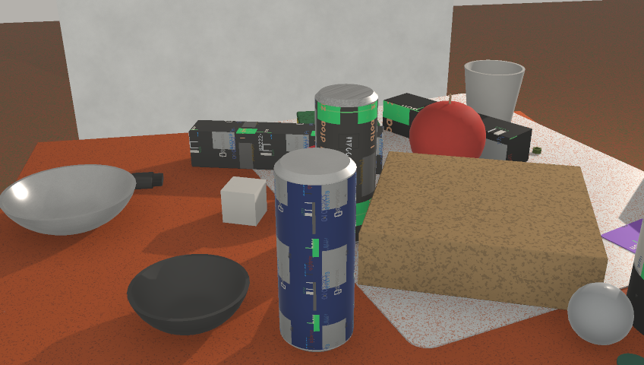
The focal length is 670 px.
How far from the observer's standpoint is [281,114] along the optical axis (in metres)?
1.208

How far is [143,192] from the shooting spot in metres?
0.700

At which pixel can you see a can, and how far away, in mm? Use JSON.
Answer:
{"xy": [316, 247], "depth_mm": 427}

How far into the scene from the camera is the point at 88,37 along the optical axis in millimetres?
1095

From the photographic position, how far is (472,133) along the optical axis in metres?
0.698

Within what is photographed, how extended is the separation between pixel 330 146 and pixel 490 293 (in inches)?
6.79

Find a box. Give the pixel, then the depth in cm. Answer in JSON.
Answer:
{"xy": [481, 230], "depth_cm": 52.0}

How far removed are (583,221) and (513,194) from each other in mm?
66

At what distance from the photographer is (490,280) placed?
51.1cm

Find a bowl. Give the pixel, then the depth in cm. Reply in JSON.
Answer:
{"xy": [188, 293], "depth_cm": 52.3}

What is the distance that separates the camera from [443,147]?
27.44 inches

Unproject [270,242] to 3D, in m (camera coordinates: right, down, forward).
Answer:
(-0.046, 0.054, 0.605)

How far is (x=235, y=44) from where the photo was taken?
1.142 m

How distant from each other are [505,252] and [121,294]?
0.297 metres

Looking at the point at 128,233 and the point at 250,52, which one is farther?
the point at 250,52

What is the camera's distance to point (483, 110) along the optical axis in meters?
0.827

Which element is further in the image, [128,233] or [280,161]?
[128,233]

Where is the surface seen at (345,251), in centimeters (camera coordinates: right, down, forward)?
(1.5, 4.5, 43.7)

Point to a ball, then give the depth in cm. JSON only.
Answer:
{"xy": [601, 313], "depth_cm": 45.0}

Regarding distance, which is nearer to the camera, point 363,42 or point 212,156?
point 212,156

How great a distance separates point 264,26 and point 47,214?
59.5 centimetres
